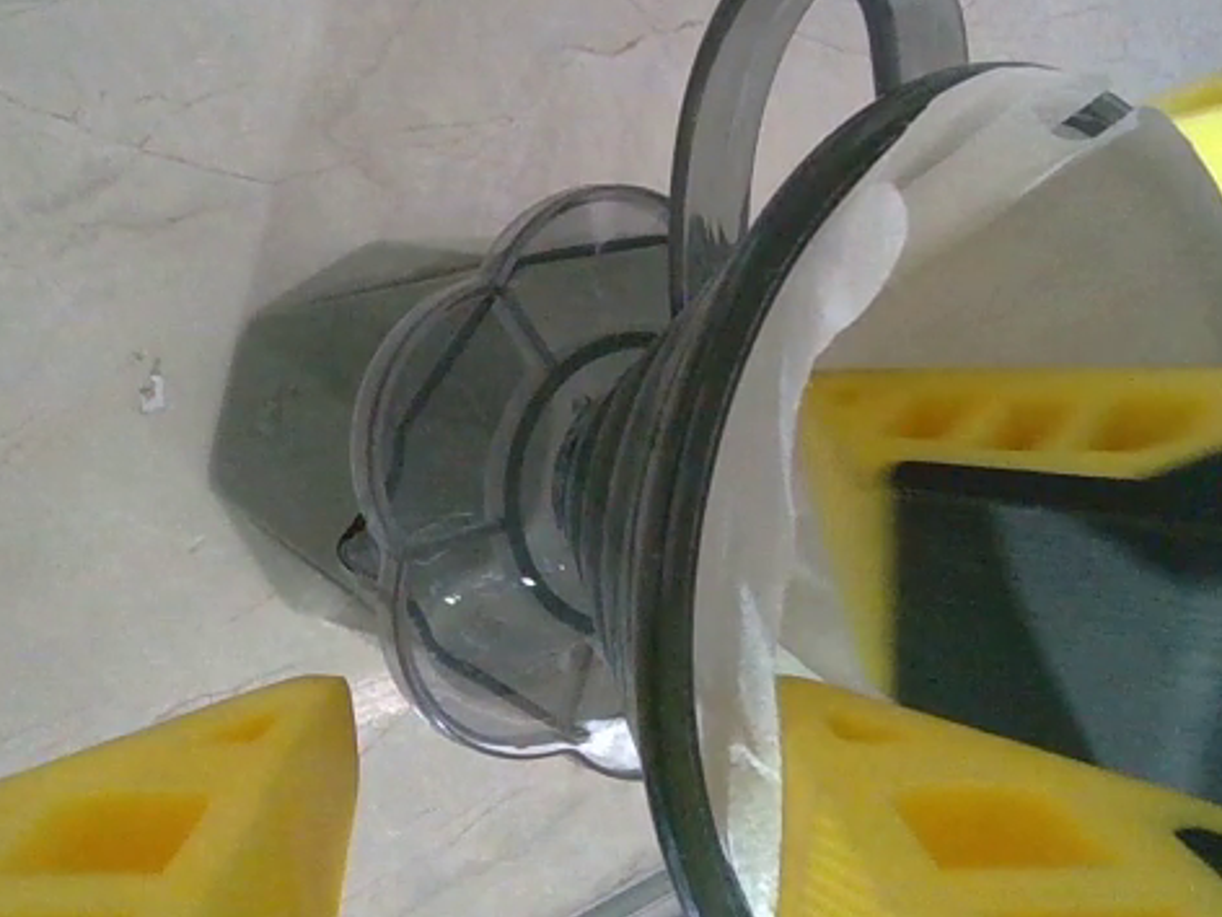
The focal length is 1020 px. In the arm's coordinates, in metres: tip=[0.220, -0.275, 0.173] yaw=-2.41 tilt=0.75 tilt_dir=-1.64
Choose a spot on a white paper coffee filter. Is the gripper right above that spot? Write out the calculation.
White paper coffee filter: at (1005, 239)
Going straight down, the gripper lands at: (547, 730)
Error right in the picture ~ 0.055 m
Error up in the picture ~ 0.048 m
Picture right, in the arm's axes = (cos(yaw), sin(yaw)) = (cos(-2.41), sin(-2.41)) = (-0.744, -0.668)
Picture up, in the arm's axes = (-sin(yaw), cos(yaw)) = (0.668, -0.744)
Move = error right * picture right + error up * picture up = 0.055 * (-0.744, -0.668) + 0.048 * (0.668, -0.744) = (-0.009, -0.072) m
Target = tip + move = (0.220, -0.275) + (-0.009, -0.072) = (0.211, -0.347) m
Length of the move = sqrt((-0.009)**2 + (-0.072)**2) = 0.073 m
Lined up (within 0.02 m)? 0.073 >= 0.02, so no
